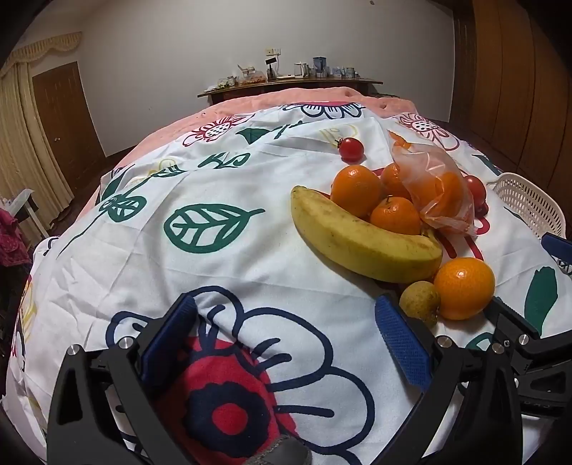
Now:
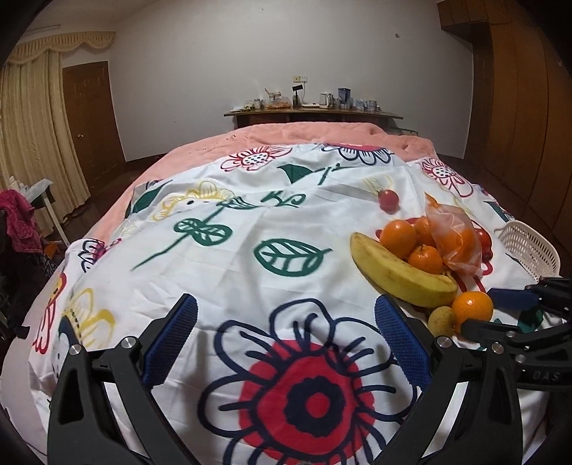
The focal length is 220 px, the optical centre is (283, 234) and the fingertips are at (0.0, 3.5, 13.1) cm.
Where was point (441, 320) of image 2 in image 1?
[417, 304]
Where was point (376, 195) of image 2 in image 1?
[336, 146]
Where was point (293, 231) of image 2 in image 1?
[216, 193]
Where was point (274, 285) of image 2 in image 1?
[179, 266]
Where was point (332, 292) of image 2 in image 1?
[248, 271]
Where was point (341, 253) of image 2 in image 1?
[277, 215]
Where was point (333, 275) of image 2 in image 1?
[255, 247]
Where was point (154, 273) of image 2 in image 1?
[68, 256]
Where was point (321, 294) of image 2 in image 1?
[231, 276]
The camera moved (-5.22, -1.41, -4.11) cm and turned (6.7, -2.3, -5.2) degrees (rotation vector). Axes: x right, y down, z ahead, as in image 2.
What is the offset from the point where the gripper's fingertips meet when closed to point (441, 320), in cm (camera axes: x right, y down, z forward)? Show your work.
Match in image 1: (417, 304)
Lens distortion: too large to triangulate
Depth ≈ 12.6 cm
Right of the camera ≈ 12.0 cm
Down from the camera ≈ 6.6 cm
Offset = (right, down, depth) - fingertips = (12.0, 6.6, 12.6) - (0.0, 3.5, 13.1) = (12.0, 3.1, -0.5) cm
Would closing now pinch that exact spot? no
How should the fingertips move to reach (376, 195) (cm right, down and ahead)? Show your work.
Match in image 1: (336, 146)
Lens distortion: too large to triangulate
Depth ≈ 30.0 cm
Right of the camera ≈ 13.7 cm
Down from the camera ≈ -5.8 cm
Offset = (right, down, depth) - fingertips = (13.7, -5.8, 30.0) - (0.0, 3.5, 13.1) = (13.7, -9.3, 16.9) cm
Would closing now pinch that exact spot? no
